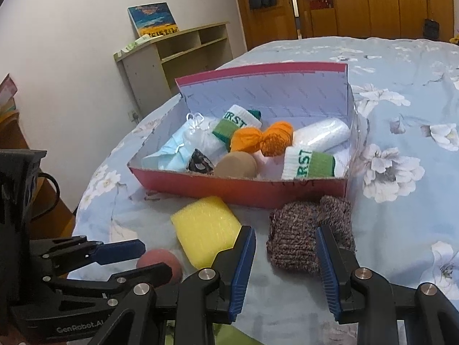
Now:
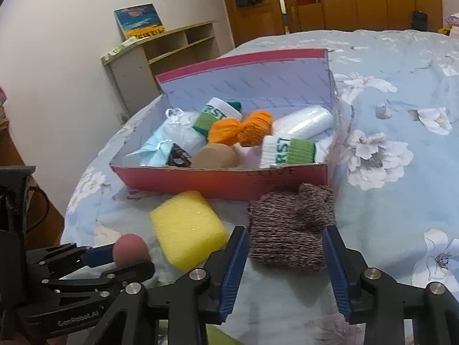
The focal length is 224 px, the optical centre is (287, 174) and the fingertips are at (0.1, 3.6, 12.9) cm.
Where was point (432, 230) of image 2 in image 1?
[439, 242]
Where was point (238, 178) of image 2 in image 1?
[262, 187]
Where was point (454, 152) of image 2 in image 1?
out of view
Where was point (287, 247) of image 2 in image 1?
[308, 254]
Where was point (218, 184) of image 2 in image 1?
[241, 192]
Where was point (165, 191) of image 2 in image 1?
[185, 194]
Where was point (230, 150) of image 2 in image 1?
[251, 158]
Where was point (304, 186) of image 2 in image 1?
[326, 199]
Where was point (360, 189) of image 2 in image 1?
[374, 202]
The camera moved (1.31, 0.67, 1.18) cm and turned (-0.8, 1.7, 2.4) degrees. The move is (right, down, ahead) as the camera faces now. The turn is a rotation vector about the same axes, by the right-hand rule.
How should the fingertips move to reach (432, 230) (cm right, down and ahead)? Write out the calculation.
Match in image 1: (439, 242)
Lens distortion: too large to triangulate
Depth by eye ≈ 14.5 cm
Right of the camera ≈ 11.4 cm
Down from the camera ≈ 4.4 cm
From the fingertips = (right, down, depth) - fingertips = (11.4, 4.4, 14.5) - (0.1, 3.6, 12.9) = (11.3, 0.8, 1.6) cm
Is that point where the fingertips would close? no
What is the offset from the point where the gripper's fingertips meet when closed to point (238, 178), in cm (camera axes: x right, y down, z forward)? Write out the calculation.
Match in image 1: (262, 187)
Lens distortion: small
Without the rotation = (262, 187) rotated by (0.8, -1.7, -2.4) degrees = (256, 185)
Shift in x = 256 - 238 = 18 px
Pixels from centre = 256 - 287 = -31 px
Depth = (focal length × move right - pixels from centre × move ahead) / shift = (224 × 1.31 - (-31) × 1.18) / 18 = (293.44 - (-36.58)) / 18 = 330.02 / 18 = 18.3 cm
Right of the camera = (x - centre x) × depth / focal length = (238 - 287) × 18.3 / 224 = -4.0 cm
Down from the camera = (y - centre y) × depth / focal length = (178 - 174) × 18.3 / 224 = 0.3 cm
From the fingertips = (right, down, depth) - fingertips = (-4.0, 0.3, 18.3) - (0.1, 3.6, 12.9) = (-4.1, -3.3, 5.4) cm
Is that point where the fingertips would close? no
